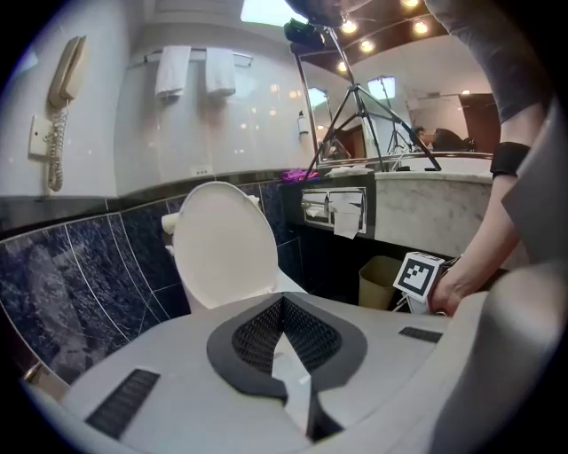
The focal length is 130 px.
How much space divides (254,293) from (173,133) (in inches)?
30.32

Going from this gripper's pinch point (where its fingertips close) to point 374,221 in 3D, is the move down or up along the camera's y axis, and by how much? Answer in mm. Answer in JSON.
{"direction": "up", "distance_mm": 69}

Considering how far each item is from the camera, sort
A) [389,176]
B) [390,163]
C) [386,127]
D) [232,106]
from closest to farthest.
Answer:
[389,176] < [232,106] < [390,163] < [386,127]

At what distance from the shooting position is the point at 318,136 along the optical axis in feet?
2.851

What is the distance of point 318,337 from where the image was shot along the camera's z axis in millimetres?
67

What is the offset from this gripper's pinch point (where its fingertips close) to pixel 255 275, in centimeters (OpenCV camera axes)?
(-10.4, 13.3, 37.1)

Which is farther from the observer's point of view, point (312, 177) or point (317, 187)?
point (312, 177)

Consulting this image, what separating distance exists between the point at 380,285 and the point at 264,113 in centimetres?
127.8

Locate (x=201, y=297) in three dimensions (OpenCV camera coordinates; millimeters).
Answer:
(-262, 237, 373)

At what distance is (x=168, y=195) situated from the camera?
478mm

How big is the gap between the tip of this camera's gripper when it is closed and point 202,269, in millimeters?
397

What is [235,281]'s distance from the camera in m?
0.445

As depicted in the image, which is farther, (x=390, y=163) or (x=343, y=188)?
(x=390, y=163)

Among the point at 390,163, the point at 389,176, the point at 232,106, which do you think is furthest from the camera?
the point at 390,163

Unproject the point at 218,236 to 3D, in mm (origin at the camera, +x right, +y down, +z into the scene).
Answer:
(-211, 36, 433)

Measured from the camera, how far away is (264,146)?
688 millimetres

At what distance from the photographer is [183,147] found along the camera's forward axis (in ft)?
1.551

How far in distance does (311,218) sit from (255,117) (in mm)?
640

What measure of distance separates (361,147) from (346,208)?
0.712 metres

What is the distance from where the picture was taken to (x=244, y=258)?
470mm

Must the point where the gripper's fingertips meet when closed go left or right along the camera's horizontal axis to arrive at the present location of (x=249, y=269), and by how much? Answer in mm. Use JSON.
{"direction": "left", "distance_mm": 122}

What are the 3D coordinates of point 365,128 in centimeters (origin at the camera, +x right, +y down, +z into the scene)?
(60.9, -70.7, 74.6)

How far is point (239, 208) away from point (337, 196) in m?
0.373

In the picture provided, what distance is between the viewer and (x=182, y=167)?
0.491 metres

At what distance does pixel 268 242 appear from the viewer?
51.6cm

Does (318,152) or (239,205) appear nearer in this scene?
(239,205)

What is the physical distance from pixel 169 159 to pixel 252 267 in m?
0.590
